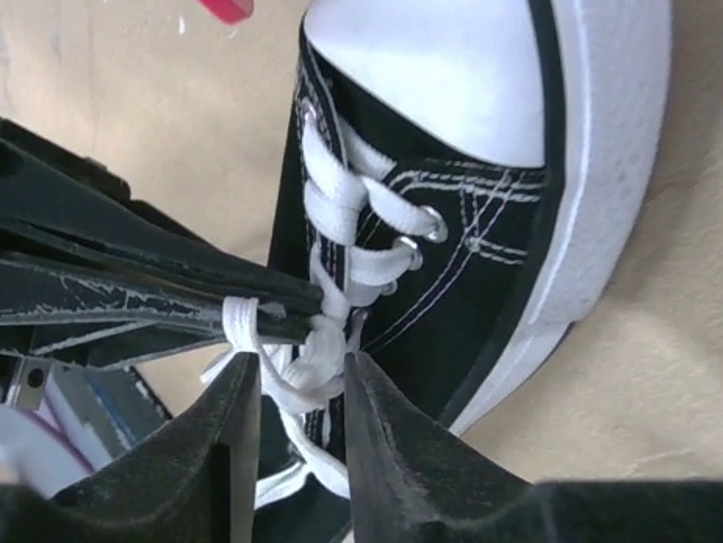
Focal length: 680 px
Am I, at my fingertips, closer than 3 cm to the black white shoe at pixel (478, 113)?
No.
